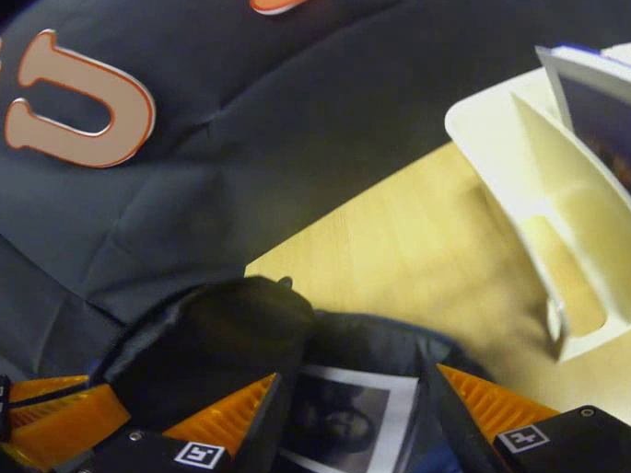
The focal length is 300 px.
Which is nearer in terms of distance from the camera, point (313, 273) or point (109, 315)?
point (313, 273)

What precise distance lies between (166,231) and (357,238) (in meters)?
0.399

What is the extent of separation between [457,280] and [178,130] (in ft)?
1.517

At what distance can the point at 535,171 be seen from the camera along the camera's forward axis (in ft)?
0.880

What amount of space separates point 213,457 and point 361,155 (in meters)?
0.505

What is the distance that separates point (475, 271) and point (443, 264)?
4.9 cm

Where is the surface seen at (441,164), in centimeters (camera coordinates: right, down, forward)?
(21.7, -14.6, 46.9)

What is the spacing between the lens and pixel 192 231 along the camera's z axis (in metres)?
0.593

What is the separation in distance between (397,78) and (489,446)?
0.466 metres

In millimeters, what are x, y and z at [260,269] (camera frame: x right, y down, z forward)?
(-127, 84, 666)

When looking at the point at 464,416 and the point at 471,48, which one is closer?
the point at 464,416

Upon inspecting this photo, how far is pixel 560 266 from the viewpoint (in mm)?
236

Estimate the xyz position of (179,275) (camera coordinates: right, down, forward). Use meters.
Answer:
(-0.359, 0.112, 0.712)

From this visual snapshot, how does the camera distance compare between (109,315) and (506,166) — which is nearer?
(506,166)

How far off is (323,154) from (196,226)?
312 mm

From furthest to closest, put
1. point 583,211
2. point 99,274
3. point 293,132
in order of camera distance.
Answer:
point 99,274 → point 293,132 → point 583,211

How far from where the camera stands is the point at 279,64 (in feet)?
1.093

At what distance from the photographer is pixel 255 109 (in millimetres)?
391

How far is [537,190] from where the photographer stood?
28.3 cm

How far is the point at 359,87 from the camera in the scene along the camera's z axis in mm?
379

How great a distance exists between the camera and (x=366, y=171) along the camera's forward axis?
20.79 inches

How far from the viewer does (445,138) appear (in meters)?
0.471

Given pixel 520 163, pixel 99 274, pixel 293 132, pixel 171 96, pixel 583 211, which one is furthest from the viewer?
pixel 99 274
